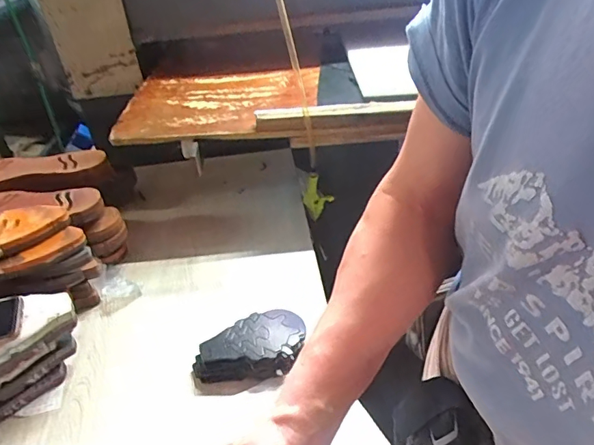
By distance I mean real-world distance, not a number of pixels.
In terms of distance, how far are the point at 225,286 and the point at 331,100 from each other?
400mm

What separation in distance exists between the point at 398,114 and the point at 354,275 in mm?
508

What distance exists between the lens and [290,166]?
1120 mm

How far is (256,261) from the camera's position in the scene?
829mm

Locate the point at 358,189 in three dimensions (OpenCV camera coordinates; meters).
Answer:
(0.135, -0.073, 1.006)

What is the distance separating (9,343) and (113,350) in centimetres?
16.0

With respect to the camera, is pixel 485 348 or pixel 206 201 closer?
pixel 485 348

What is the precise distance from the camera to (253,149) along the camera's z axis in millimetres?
1152

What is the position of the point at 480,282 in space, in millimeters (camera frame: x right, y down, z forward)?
(112, 37, 280)

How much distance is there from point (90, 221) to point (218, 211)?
28.0 cm

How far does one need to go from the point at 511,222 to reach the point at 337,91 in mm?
724

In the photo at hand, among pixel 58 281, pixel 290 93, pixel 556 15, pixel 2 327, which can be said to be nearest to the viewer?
pixel 556 15

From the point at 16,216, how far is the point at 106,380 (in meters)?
0.295

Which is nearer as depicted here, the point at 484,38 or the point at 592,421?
the point at 592,421

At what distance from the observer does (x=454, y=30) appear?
0.944ft

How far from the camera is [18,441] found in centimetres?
58.0

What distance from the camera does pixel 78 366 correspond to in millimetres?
673

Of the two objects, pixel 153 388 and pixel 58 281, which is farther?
pixel 58 281

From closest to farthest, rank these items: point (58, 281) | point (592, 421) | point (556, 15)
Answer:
point (556, 15), point (592, 421), point (58, 281)

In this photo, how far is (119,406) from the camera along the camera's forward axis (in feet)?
2.038

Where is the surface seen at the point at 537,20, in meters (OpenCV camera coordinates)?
(0.112, -0.094, 0.214)

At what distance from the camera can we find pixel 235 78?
40.50 inches

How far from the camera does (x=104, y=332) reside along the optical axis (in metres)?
0.724
